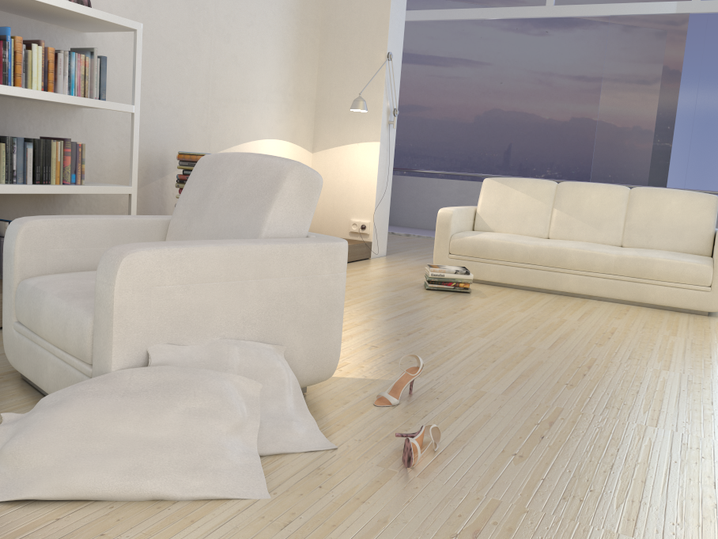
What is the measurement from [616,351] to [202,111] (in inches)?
133

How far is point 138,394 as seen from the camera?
182 cm

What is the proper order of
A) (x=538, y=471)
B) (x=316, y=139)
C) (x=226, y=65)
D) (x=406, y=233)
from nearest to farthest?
(x=538, y=471), (x=226, y=65), (x=316, y=139), (x=406, y=233)

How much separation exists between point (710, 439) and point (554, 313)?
213 centimetres

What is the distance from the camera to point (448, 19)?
868 centimetres

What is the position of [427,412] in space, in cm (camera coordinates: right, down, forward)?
(24, 50, 248)

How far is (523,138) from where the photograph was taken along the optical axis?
1361cm

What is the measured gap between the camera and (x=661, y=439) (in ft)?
7.85

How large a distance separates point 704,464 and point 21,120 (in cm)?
368

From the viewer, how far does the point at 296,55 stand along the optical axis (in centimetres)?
628

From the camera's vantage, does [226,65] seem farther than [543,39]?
No

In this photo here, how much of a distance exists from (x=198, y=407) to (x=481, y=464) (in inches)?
33.1

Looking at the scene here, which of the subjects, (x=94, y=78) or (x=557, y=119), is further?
(x=557, y=119)

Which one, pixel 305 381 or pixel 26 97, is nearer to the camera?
pixel 305 381

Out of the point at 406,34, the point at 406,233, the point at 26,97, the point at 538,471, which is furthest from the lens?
the point at 406,34

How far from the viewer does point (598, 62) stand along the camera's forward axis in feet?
45.1

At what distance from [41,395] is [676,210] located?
4.78m

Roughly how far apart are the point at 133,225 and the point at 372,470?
4.54ft

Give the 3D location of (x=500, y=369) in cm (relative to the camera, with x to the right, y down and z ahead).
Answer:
(63, 44, 312)

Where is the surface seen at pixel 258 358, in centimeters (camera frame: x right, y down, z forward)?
(-31, 27, 217)

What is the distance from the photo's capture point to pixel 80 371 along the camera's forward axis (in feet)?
6.78

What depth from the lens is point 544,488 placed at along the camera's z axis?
194 centimetres
